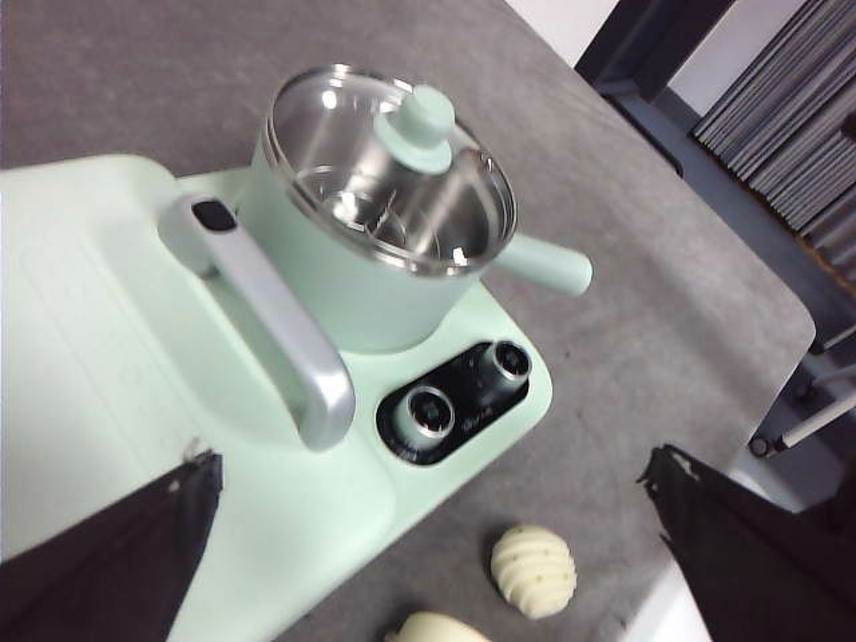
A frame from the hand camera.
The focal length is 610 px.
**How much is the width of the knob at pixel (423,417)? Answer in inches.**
~1.4 in.

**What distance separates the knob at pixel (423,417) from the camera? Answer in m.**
~0.350 m.

